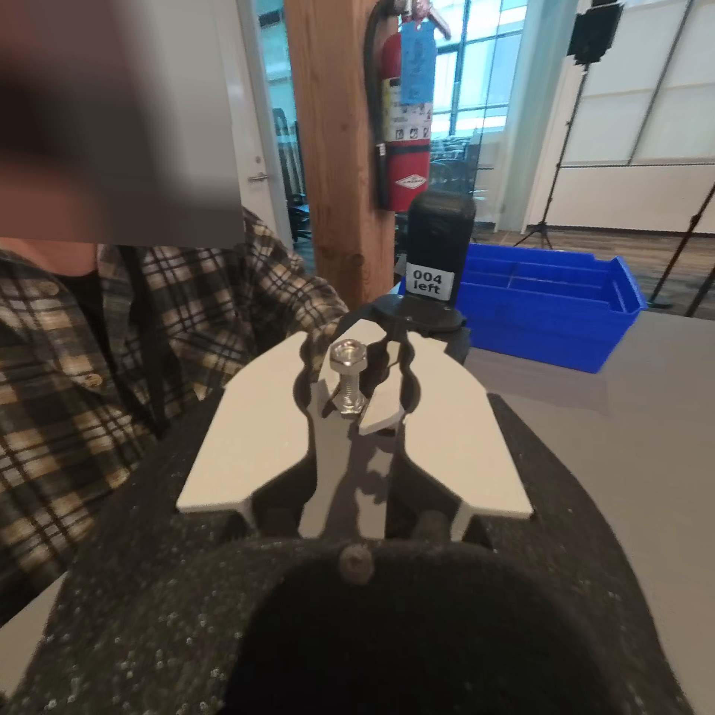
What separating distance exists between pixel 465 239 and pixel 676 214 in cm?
527.0

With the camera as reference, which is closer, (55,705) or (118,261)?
(55,705)

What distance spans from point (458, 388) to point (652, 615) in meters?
0.24

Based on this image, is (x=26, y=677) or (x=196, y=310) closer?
(x=26, y=677)

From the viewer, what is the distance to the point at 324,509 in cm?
25.8

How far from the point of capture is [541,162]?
3621mm

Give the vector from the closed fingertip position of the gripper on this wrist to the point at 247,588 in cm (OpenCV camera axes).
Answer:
(-1.7, 4.5, -9.7)

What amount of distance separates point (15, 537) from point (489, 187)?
4.91 metres

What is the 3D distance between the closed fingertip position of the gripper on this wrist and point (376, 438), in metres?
0.20

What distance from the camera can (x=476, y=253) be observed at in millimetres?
564

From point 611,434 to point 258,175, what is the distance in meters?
2.36

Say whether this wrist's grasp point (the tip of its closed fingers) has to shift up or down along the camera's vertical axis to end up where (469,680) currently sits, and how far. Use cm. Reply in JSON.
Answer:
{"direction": "down", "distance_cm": 5.1}

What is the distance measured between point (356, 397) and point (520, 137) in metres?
4.81

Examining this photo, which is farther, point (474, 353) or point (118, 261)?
point (474, 353)

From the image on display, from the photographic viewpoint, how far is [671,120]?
10.887 ft

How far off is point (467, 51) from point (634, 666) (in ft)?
17.51

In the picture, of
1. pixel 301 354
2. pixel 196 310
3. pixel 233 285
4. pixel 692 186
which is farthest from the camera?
pixel 692 186

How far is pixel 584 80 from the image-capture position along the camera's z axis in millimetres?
2494

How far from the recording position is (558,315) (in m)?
0.37

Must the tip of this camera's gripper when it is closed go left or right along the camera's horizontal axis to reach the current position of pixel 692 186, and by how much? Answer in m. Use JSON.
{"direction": "right", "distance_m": 3.815}

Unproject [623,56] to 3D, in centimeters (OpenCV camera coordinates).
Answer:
(287.9, -325.8, 325.0)

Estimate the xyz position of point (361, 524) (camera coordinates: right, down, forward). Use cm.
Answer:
(0.4, 13.7, 24.7)

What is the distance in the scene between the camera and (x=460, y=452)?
0.07m

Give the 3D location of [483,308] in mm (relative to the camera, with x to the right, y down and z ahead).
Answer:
(172, -67, 409)

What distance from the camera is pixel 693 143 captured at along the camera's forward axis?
3322mm

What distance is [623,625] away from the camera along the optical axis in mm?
46

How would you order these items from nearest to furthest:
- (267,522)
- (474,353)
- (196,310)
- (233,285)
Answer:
(267,522) → (196,310) → (233,285) → (474,353)
